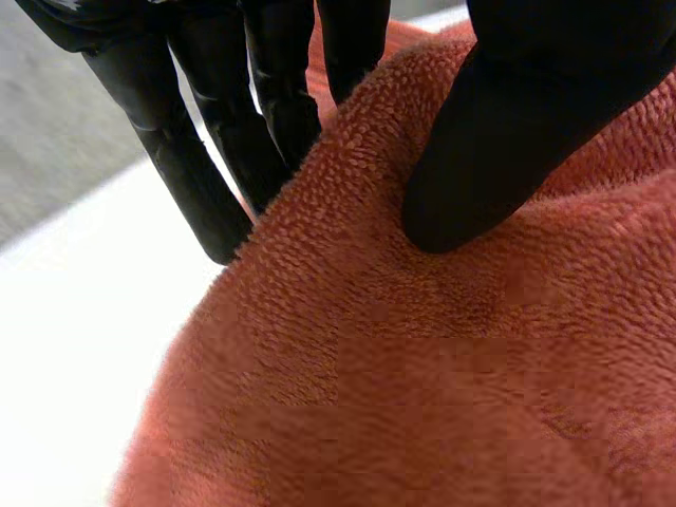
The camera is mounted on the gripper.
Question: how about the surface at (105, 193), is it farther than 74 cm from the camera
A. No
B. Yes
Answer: A

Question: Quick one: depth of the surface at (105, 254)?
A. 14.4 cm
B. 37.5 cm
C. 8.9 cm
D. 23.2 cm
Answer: B

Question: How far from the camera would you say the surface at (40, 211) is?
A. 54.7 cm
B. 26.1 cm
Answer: A

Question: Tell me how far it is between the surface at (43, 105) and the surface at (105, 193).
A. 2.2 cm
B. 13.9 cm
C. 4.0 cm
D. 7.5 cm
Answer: B

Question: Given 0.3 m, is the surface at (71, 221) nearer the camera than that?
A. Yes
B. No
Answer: B

